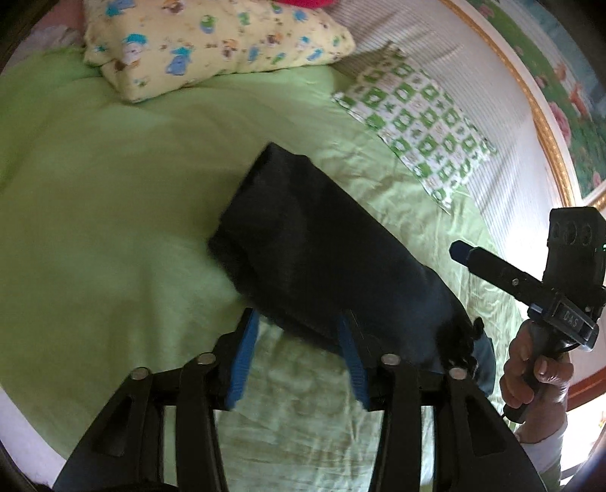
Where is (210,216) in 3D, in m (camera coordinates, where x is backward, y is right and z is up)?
(-0.173, -0.069, 0.030)

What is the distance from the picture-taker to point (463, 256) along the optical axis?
6.54 inches

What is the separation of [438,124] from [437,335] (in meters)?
0.415

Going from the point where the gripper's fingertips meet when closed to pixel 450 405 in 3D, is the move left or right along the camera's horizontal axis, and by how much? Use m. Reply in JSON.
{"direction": "right", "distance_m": 0.048}

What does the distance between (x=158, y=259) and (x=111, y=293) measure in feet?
0.137

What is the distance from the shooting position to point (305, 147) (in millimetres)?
278

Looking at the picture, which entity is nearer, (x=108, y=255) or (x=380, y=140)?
(x=108, y=255)

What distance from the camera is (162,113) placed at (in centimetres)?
17.8

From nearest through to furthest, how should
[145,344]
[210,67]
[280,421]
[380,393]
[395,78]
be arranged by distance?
1. [380,393]
2. [145,344]
3. [280,421]
4. [210,67]
5. [395,78]

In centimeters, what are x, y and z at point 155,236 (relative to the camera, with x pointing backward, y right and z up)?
(-14.2, -10.0, 1.2)

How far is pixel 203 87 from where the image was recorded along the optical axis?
218mm

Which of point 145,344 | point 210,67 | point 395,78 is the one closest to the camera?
point 145,344

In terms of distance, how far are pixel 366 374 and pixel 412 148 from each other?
18.64 inches

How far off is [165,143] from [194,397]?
0.204 m

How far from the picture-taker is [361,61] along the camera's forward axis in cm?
39.3

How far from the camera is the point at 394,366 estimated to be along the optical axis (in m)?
0.072

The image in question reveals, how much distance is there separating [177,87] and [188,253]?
0.200 m

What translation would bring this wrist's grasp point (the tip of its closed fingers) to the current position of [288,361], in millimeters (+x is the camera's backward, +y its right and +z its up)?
(-30, -7, -45)

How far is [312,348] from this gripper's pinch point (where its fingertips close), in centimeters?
6.2

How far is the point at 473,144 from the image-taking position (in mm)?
381

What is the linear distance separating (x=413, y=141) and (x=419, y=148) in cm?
1.9

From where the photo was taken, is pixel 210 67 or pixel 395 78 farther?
pixel 395 78

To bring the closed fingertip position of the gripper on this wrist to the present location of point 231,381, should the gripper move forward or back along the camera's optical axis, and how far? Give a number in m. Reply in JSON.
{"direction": "back", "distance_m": 0.064}

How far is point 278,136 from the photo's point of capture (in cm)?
25.8

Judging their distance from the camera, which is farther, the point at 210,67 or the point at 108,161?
the point at 210,67

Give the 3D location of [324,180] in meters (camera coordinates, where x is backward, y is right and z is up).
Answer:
(-0.199, 0.023, 0.065)

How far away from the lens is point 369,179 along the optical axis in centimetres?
33.2
